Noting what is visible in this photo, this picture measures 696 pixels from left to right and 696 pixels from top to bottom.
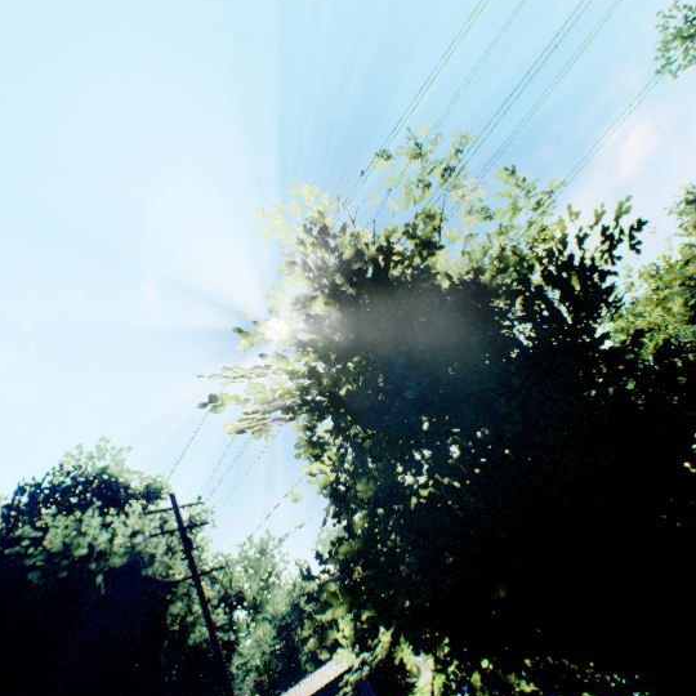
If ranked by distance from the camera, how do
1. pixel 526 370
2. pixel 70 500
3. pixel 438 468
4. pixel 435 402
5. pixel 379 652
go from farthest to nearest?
pixel 70 500 > pixel 379 652 > pixel 438 468 > pixel 435 402 > pixel 526 370

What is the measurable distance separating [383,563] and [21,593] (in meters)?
25.1

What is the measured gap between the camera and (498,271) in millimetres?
4289

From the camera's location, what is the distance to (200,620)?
21978 millimetres

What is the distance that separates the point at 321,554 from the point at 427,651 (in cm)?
126

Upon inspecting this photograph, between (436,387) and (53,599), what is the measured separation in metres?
26.1

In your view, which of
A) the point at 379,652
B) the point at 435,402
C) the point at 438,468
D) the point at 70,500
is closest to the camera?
the point at 435,402

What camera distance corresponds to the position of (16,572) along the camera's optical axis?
19.1m

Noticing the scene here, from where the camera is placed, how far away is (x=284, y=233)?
4456 mm

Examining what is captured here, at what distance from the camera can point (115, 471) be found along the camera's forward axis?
31.6 m

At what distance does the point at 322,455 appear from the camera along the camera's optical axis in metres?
4.07

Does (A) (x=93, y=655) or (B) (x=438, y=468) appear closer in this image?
(B) (x=438, y=468)

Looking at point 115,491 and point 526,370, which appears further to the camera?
point 115,491

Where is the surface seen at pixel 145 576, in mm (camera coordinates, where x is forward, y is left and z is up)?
(20611, 10302, -11616)

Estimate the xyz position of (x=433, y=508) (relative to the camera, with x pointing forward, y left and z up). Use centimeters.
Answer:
(320, -68, -126)

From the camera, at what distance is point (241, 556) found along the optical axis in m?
28.2

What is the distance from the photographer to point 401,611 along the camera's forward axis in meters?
3.76

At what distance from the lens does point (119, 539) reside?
20149mm

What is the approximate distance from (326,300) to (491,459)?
2.18m

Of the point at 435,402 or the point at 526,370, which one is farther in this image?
the point at 435,402

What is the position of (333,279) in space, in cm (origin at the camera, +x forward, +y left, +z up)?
(435, 15, 73)

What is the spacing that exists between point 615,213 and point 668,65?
56784 millimetres

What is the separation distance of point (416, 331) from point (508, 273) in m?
1.28
